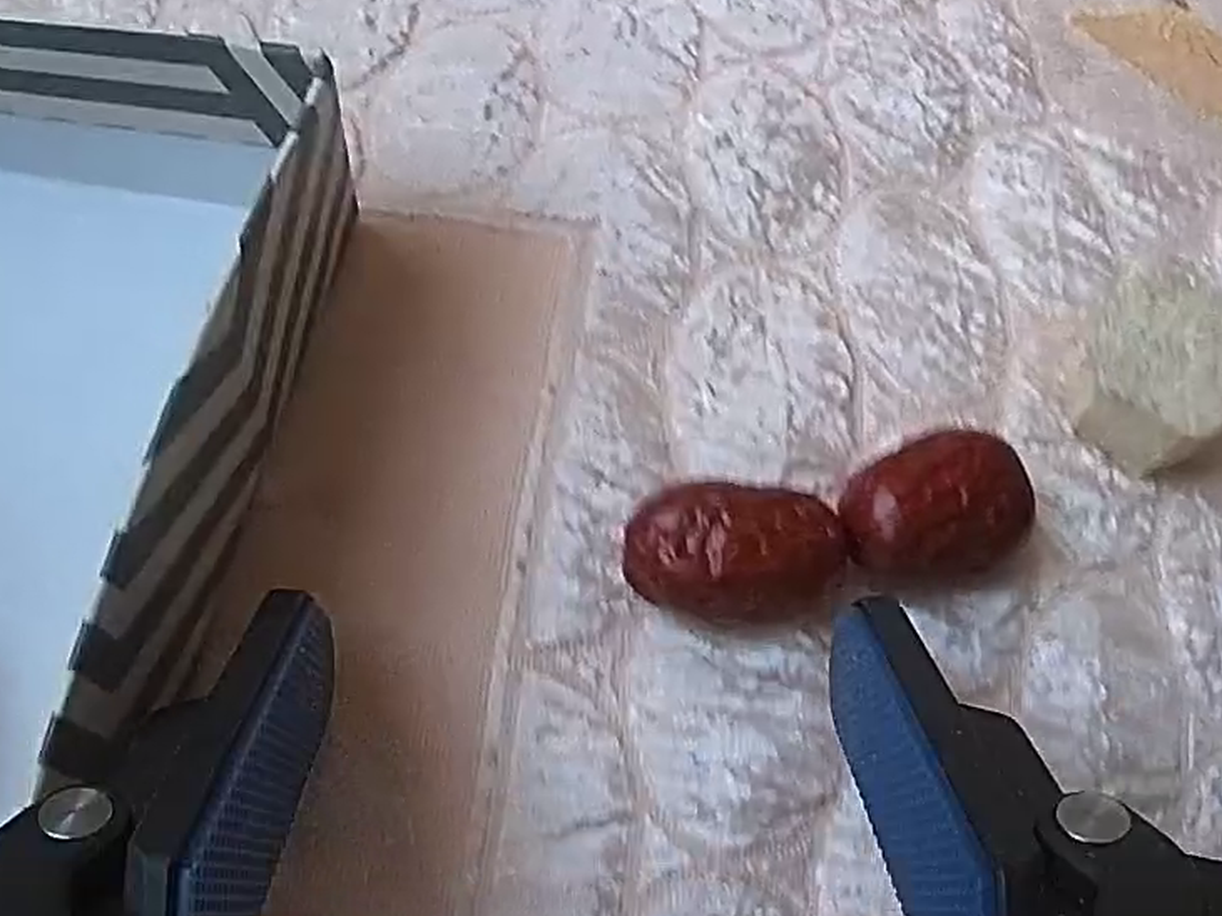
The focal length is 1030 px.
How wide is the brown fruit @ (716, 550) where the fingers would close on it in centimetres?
1.8cm
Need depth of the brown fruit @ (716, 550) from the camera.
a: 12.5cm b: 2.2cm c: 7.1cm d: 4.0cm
a
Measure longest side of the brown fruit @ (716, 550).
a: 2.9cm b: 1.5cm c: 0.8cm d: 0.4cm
a
